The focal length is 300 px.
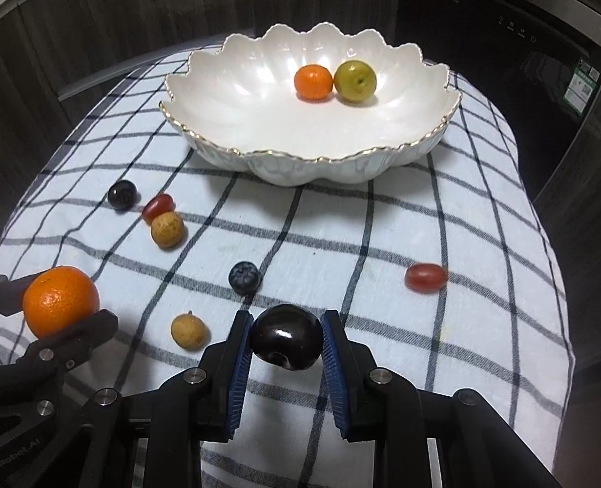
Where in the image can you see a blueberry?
[244, 276]

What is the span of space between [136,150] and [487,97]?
2.081ft

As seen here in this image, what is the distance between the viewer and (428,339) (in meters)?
0.171

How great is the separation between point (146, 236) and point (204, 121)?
130 mm

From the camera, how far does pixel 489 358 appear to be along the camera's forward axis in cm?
15.4

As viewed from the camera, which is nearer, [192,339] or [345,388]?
[345,388]

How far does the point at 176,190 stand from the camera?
24.9 centimetres

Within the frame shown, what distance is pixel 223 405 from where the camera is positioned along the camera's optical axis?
0.065m

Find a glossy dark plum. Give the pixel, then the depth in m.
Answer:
[285,337], 0.108 m

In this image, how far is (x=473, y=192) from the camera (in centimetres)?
23.7

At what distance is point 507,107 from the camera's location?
43.6cm

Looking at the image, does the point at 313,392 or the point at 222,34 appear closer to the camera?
the point at 313,392

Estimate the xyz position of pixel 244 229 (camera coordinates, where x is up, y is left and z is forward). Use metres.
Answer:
(0.011, 0.042, 0.223)

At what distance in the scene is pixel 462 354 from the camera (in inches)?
6.34

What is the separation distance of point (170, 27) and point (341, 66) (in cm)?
57.2

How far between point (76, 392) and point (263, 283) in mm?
159

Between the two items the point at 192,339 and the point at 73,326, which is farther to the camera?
the point at 192,339

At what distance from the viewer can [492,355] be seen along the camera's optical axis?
155mm

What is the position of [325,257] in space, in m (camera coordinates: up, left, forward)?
(-0.009, -0.017, 0.209)

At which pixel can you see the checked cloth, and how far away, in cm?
(380, 244), 21.3 cm

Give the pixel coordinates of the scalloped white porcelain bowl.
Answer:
(233, 146)
